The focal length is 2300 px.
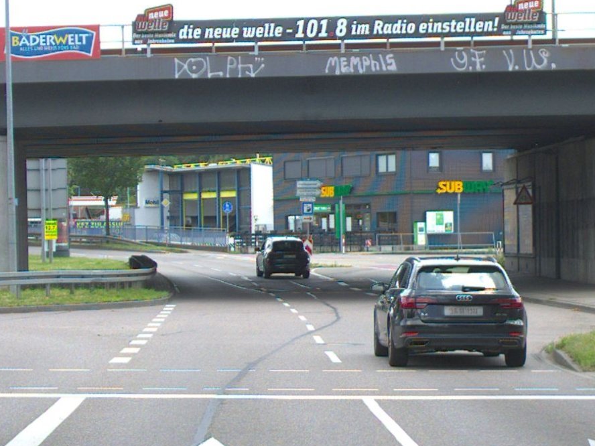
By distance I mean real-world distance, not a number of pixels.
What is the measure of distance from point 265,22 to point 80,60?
5.54 m

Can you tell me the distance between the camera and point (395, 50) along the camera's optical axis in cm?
6661

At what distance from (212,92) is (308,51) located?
12.6ft

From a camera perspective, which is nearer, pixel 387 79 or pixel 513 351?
pixel 513 351

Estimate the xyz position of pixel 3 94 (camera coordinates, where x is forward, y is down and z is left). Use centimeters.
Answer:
(6988, -390, 895)

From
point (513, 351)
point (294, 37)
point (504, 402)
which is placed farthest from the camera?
point (294, 37)

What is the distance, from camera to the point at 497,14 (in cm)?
6615

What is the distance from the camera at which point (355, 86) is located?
226 feet

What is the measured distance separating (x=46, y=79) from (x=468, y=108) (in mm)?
12528

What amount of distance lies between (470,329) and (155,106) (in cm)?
4181

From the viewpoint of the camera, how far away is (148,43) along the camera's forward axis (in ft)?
222

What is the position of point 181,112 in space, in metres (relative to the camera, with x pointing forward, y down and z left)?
(69.41, -3.30, 3.50)

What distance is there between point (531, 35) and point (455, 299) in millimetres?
38376

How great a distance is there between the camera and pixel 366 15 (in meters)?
66.7

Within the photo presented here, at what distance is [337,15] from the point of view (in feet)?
219

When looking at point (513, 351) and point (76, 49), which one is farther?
point (76, 49)

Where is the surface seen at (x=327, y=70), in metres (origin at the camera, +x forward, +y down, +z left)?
(66.78, -4.40, -0.89)

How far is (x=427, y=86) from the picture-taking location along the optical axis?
225ft

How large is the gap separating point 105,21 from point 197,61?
2.99m

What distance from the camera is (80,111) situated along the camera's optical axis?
69.7 metres

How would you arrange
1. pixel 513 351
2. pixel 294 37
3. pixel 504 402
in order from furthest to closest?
pixel 294 37
pixel 513 351
pixel 504 402

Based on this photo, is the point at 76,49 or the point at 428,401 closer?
the point at 428,401

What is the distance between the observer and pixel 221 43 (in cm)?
6824
